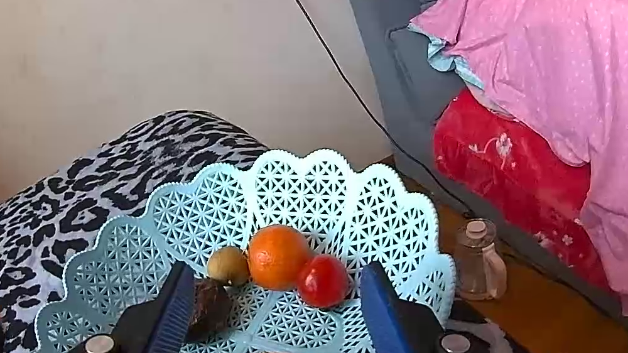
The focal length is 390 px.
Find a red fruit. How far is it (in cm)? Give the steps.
Pixel: (325, 282)
Edge pixels: (304, 302), (342, 264)
Size in pixels = sqrt((342 - 304)**2 + (302 - 264)**2) = 54 px
Physical size ~ 2.8 cm
Distance = focal length * physical size / size in pixels = 390 * 2.8 / 54 = 20.2 cm
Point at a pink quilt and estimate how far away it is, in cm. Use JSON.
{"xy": [579, 21], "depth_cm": 54.1}
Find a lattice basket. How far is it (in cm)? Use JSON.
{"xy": [363, 217], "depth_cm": 21.5}
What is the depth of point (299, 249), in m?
0.211
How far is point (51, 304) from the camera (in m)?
0.191
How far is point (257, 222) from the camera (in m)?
0.260
